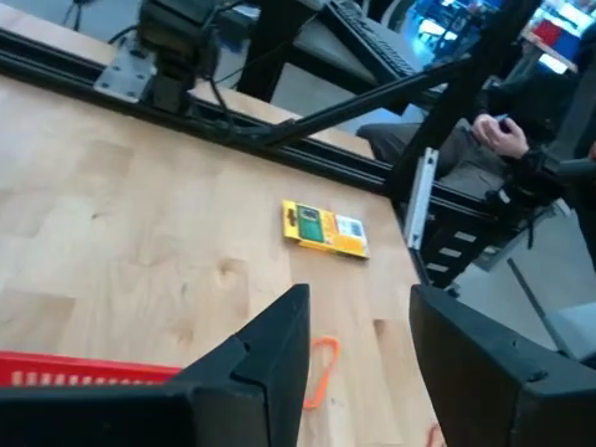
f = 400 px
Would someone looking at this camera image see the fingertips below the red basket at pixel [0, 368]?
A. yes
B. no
B
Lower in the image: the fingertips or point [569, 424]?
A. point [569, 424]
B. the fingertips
A
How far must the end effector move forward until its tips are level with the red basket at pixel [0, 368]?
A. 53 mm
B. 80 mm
B
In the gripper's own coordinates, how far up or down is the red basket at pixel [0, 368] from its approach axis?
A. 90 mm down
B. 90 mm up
A
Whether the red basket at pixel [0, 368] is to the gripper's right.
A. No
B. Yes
A
